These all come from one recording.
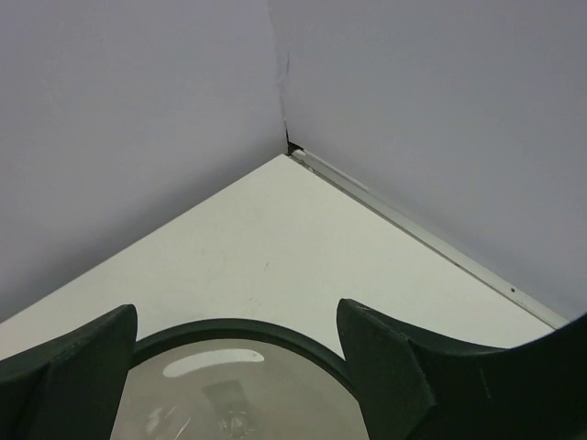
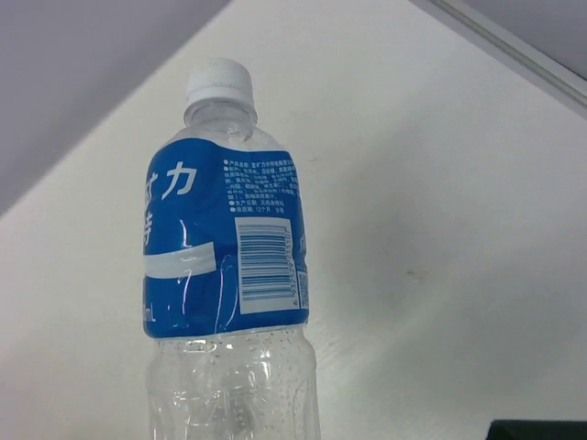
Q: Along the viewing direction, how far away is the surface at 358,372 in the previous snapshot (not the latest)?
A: ~0.115 m.
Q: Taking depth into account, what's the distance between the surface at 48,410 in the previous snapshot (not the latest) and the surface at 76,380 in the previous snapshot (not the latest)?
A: ~0.010 m.
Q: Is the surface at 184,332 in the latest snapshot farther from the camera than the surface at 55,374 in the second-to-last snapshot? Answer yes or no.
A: Yes.
